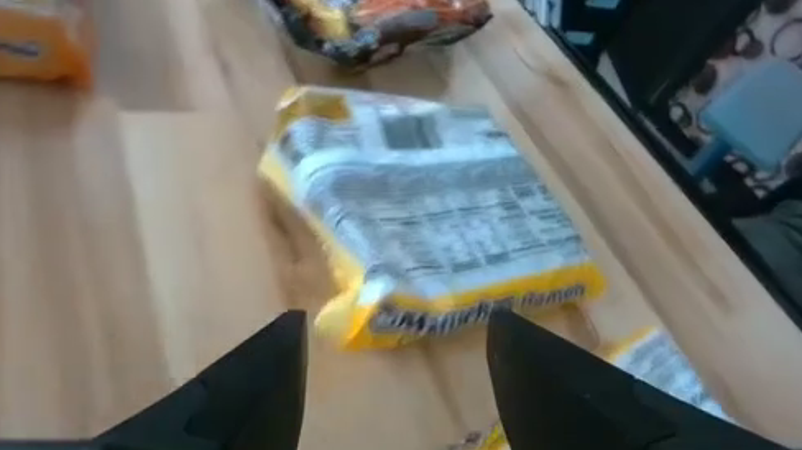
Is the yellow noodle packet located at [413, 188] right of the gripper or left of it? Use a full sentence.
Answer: Horizontally, the yellow noodle packet located at [413, 188] is offset from the gripper to the right.
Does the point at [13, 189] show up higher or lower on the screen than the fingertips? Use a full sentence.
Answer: The point at [13, 189] is higher in the photo.
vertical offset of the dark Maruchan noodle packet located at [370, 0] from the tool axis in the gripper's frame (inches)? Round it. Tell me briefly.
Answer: Shift 3 inches up.
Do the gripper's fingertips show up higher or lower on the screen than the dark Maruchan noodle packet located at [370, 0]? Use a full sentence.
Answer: The gripper's fingertips are lower in the image.
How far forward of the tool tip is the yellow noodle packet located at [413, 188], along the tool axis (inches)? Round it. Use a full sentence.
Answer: Measured along the approach axis, the fingertips are short of the yellow noodle packet located at [413, 188] by 4 inches.
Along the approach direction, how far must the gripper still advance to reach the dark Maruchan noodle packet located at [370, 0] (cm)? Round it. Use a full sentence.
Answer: Along the tool axis, the dark Maruchan noodle packet located at [370, 0] sits beyond the tool tip by 21 centimetres.
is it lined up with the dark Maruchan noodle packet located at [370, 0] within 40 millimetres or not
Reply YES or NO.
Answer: NO.
